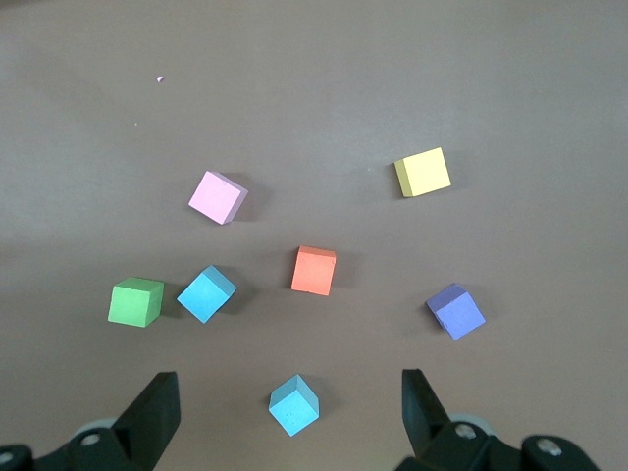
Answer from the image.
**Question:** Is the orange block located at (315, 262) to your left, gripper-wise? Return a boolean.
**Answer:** False

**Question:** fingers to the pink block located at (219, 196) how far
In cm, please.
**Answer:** 44.5 centimeters

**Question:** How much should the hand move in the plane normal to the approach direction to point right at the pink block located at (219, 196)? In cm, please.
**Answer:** Left: 13.1 centimeters and up: 7.3 centimeters

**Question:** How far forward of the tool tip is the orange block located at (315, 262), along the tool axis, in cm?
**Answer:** 42.0 centimeters

